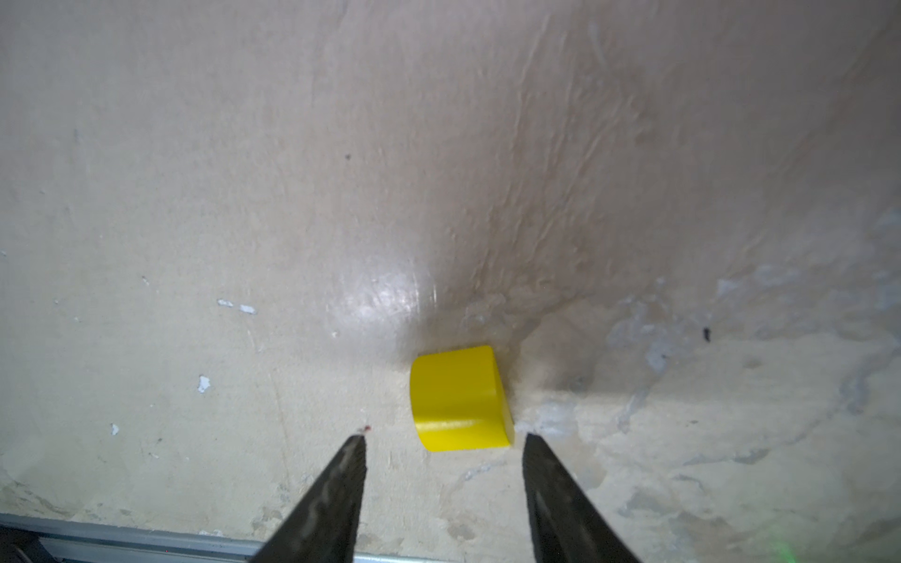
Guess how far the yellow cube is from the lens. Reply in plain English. Close to 10.0 cm.
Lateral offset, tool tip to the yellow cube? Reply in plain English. It's 0.6 cm to the right.
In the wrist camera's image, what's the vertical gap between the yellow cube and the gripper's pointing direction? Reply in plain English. Moving 0.7 cm up aligns it.
